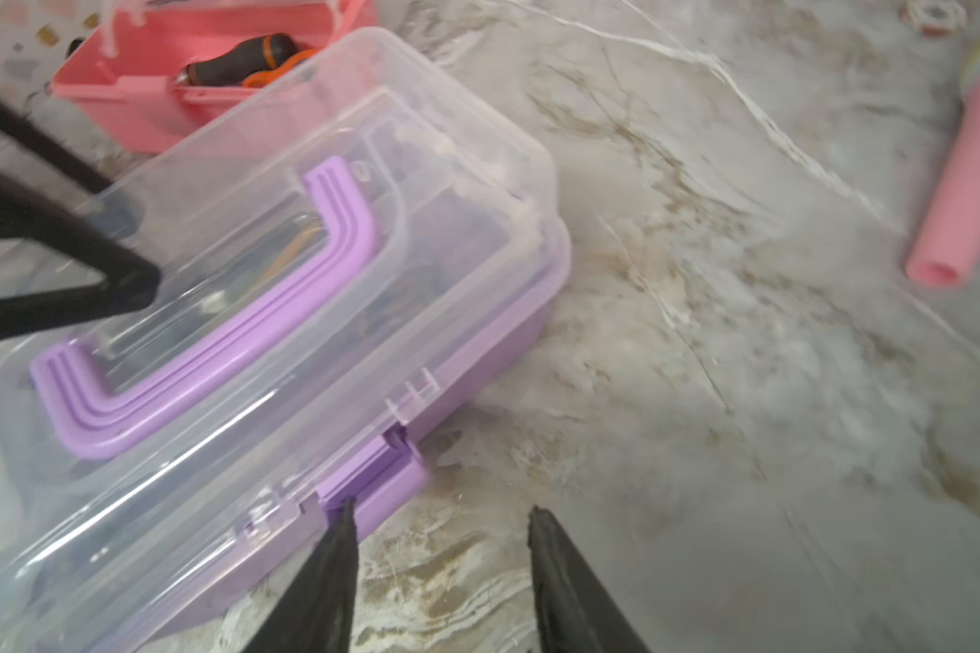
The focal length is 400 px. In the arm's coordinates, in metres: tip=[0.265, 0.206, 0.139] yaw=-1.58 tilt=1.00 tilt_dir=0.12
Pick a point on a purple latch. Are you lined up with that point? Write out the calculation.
Purple latch: at (377, 482)
Where the gripper would land if it went straight down: (492, 544)
Offset right in the picture ≈ -0.037 m
Offset up in the picture ≈ 0.018 m
Picture right, in the arm's axes = (cos(yaw), sin(yaw)) = (cos(-1.58), sin(-1.58)) = (-0.009, -1.000)
Picture up, in the arm's axes = (-sin(yaw), cos(yaw)) = (1.000, -0.009)
Move = offset right × picture right + offset up × picture up = -0.037 × (-0.009, -1.000) + 0.018 × (1.000, -0.009) = (0.018, 0.037) m
Target = tip + move = (0.265, 0.206) + (0.018, 0.037) = (0.283, 0.243) m
Length of the move = √(0.018² + 0.037²) = 0.041 m
Lined up (within 0.02 m)? 0.041 ≥ 0.02, so no
